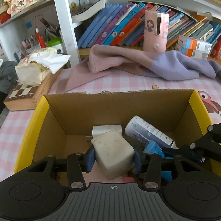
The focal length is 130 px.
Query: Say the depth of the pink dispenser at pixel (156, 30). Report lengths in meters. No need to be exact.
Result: Roughly 0.33 meters from the viewpoint.
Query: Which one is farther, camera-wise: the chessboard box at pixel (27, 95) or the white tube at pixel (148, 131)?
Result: The chessboard box lies farther out.
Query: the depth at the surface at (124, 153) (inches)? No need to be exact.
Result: That's 5 inches.
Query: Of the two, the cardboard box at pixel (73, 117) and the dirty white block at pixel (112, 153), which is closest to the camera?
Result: I'd say the dirty white block.
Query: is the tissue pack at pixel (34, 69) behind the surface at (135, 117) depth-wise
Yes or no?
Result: Yes.
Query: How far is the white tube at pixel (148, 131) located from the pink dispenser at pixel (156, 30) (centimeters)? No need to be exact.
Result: Roughly 34 centimeters.
